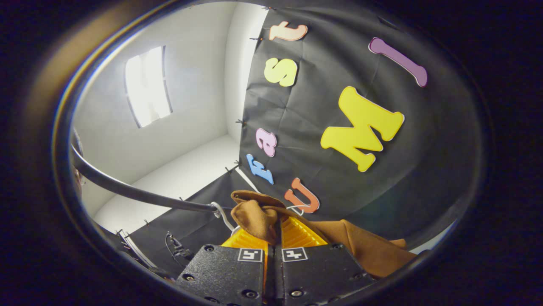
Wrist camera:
distance from pixel [280, 60] to pixel [187, 180]?
Options: 495 inches | 85 inches | 152 inches | 275 inches
85 inches
Give me the direct distance from pixel [224, 81] to pixel [301, 95].
Options: 27 inches | 44 inches | 72 inches | 116 inches
72 inches
the depth at pixel [170, 225]?
Options: 18 inches | 36 inches | 73 inches | 9 inches
36 inches
distance camera pixel [280, 60]
Options: 9 inches | 14 inches | 39 inches | 24 inches
24 inches
Next: pixel [301, 95] or pixel [187, 180], which is closer to the camera?
Options: pixel [301, 95] | pixel [187, 180]
pixel [301, 95]
For this image, determine the depth of pixel [283, 148].
Options: 17 inches | 35 inches | 71 inches
35 inches
Estimate the camera's range to pixel [224, 81].
Options: 71 inches | 121 inches | 42 inches
71 inches
